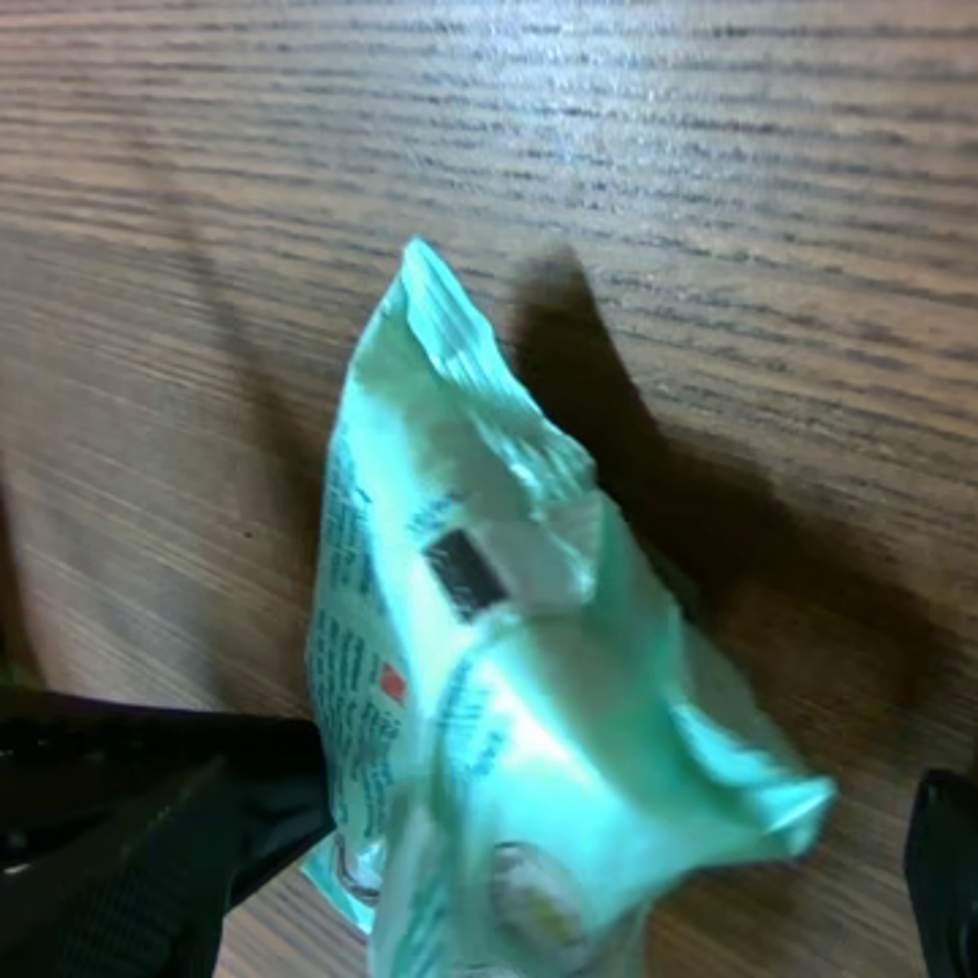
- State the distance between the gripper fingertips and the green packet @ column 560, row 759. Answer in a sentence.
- Right now, the green packet @ column 560, row 759 is 0.018 m from the gripper tips.
